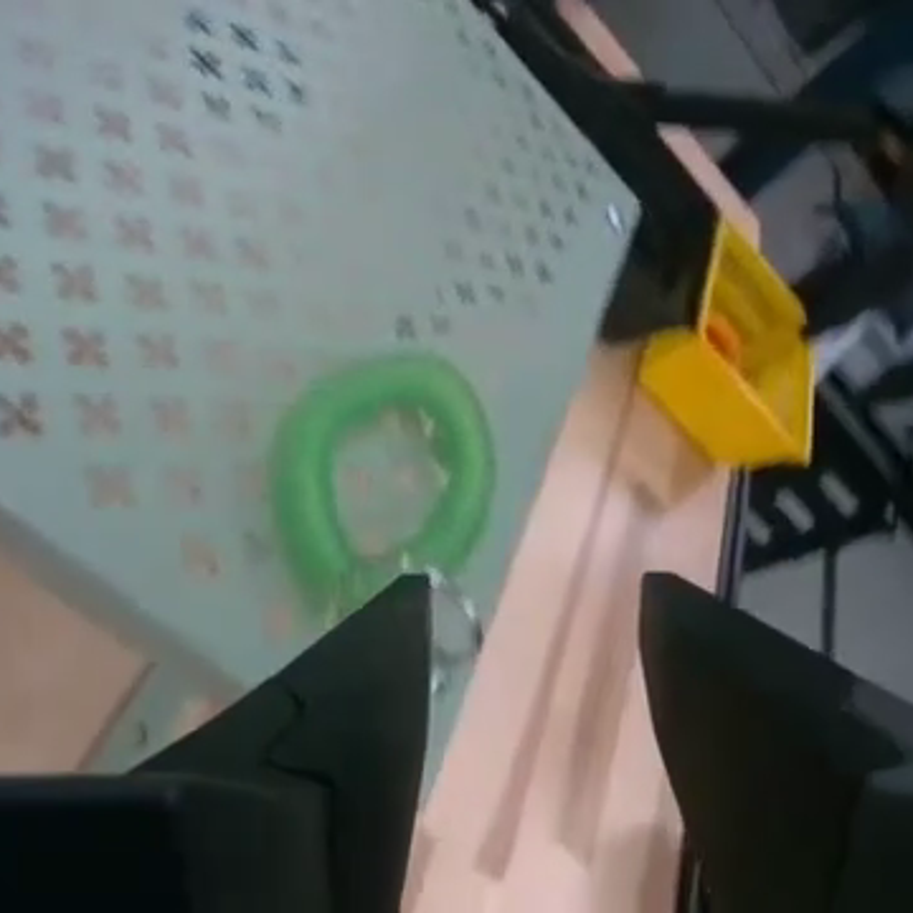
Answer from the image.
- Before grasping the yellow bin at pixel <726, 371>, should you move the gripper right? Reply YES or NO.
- YES
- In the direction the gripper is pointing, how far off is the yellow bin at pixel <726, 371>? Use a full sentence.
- Ignoring sideways offset, the yellow bin at pixel <726, 371> is ahead of the fingertips along the approach axis by 0.371 metres.
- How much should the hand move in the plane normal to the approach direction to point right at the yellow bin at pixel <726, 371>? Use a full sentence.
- To line the gripper up with the yellow bin at pixel <726, 371> in its own frame, it should move 0.138 metres right and 0.056 metres down.
